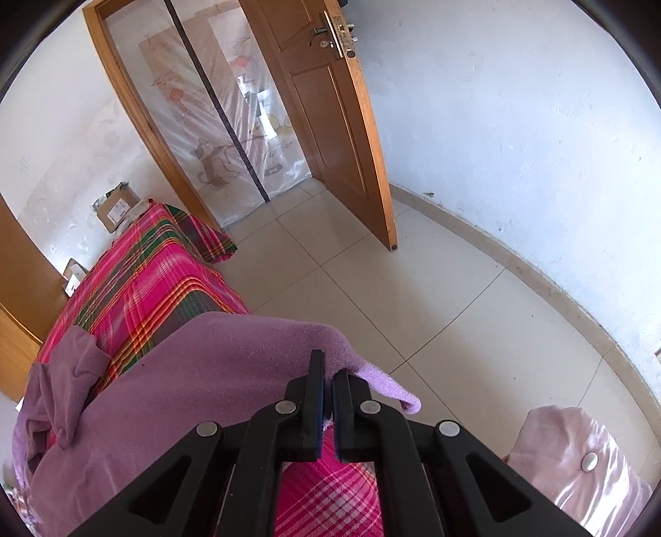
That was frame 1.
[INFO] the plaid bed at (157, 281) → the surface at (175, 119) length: 148.5 centimetres
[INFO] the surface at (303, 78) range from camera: 83.3 centimetres
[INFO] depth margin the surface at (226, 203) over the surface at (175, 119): 50.7 centimetres
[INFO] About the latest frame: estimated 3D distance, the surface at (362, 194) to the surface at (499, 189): 58.6 centimetres
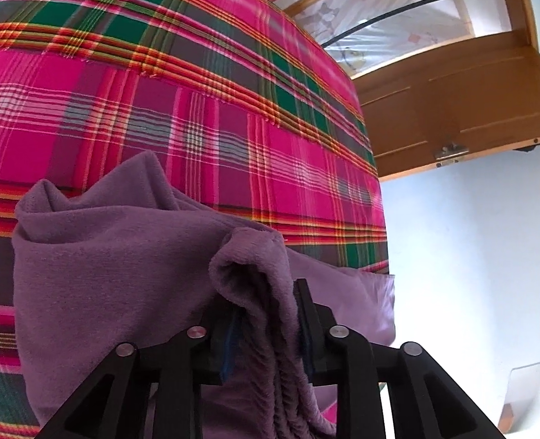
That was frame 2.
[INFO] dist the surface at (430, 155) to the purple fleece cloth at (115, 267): 122.7 centimetres
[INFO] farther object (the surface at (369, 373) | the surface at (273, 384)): the surface at (273, 384)
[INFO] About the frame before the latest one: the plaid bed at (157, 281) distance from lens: 23.4 centimetres
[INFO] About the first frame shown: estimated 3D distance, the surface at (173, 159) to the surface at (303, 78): 82.0 centimetres
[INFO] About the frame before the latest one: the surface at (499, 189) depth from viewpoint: 69.6 centimetres
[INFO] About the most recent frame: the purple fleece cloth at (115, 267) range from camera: 9.4 centimetres
